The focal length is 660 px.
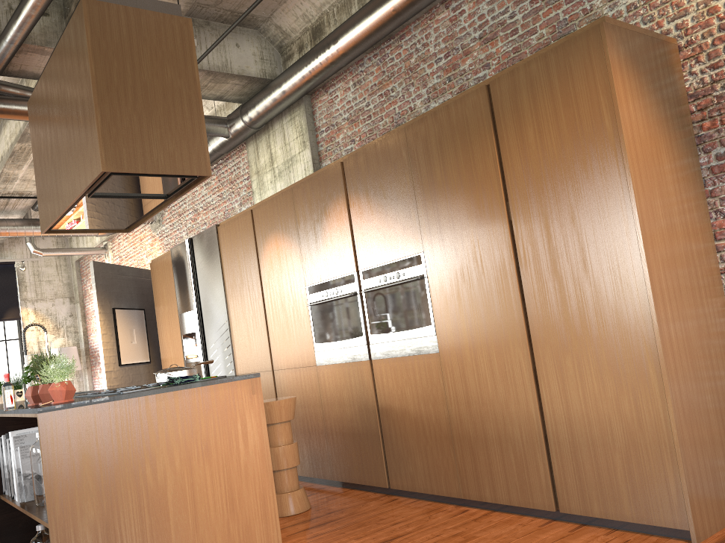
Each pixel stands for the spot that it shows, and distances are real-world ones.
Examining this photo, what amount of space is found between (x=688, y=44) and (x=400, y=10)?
253cm

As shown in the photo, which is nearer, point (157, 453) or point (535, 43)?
point (157, 453)

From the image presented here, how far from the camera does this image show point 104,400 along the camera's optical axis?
136 inches

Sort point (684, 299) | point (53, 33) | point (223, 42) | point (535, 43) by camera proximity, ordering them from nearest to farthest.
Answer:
point (684, 299), point (535, 43), point (53, 33), point (223, 42)

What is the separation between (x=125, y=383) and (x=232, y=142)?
4.17 meters

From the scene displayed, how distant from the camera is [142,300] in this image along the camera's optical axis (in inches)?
434

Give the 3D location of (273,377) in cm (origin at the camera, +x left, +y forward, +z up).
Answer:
(97, 720, -115)

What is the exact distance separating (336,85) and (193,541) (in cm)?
537

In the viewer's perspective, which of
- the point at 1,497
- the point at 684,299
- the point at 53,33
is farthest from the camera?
the point at 53,33

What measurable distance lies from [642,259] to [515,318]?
3.27 ft

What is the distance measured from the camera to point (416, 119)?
17.1 ft

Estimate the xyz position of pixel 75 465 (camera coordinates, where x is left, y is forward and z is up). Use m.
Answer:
(1.45, 3.32, -0.98)

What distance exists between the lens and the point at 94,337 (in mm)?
15771

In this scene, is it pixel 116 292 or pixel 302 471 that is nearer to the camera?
pixel 302 471

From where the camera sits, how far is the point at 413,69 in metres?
6.50

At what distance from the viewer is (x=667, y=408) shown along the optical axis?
3.67m

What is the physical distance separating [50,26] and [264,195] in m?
3.12

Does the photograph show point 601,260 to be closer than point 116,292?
Yes

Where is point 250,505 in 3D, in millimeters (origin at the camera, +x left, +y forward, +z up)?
(655, 3835, -1370)

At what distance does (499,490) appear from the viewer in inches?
184

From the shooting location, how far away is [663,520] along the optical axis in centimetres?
371

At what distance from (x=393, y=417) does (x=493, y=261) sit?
175 centimetres

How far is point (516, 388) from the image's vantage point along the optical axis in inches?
178
